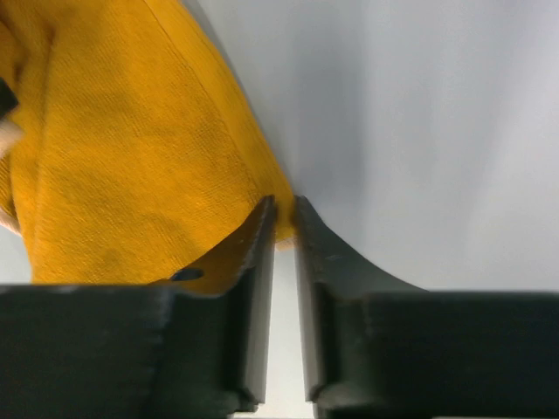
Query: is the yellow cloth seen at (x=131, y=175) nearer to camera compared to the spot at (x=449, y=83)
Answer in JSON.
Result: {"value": false}
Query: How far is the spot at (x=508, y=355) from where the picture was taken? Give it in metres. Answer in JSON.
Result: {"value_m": 0.030}
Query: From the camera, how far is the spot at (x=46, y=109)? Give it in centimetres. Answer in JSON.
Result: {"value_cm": 15.3}
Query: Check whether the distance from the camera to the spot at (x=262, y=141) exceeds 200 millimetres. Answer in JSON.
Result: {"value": false}
